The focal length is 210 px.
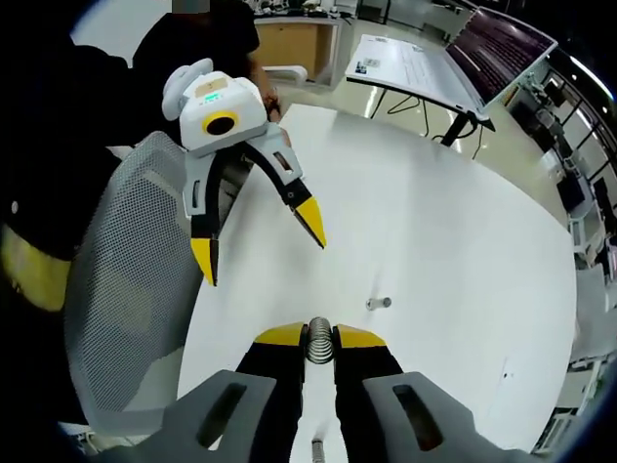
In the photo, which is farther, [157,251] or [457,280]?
[457,280]

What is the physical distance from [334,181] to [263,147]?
6.58 inches

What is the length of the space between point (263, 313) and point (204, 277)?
0.100 m

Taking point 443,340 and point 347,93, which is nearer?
point 443,340

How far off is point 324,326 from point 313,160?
0.944ft

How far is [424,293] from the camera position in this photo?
258 millimetres

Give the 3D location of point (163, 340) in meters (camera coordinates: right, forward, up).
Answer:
(-0.224, 0.226, -0.164)

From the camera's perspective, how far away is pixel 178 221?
0.792ft

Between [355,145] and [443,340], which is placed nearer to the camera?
[443,340]

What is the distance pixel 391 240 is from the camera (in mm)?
289

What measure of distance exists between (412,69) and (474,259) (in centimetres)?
37.4

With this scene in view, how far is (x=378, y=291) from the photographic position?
0.261m

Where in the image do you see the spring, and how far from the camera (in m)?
[319, 341], 0.103 m

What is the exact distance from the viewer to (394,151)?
357 millimetres

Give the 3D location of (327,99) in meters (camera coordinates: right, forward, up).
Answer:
(0.160, 1.587, 1.195)

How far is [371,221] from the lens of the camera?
0.985ft

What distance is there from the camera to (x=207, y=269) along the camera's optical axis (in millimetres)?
177

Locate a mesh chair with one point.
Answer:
[133, 291]

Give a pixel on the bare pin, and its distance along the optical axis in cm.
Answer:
[378,305], 21.9 cm

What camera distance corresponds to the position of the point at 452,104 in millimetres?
227
